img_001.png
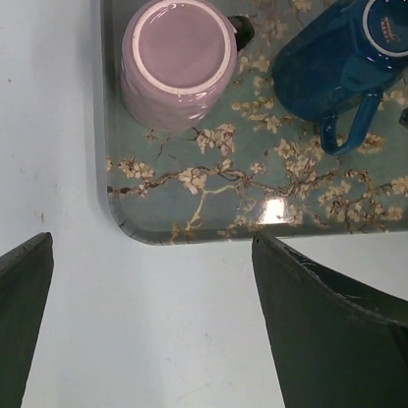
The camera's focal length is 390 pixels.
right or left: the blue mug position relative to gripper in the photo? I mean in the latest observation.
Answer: right
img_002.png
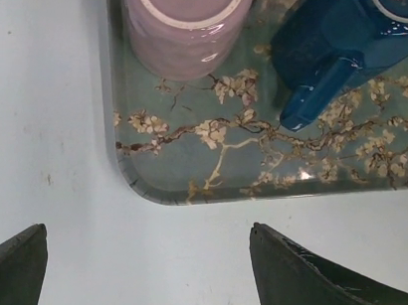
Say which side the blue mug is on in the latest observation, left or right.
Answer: right
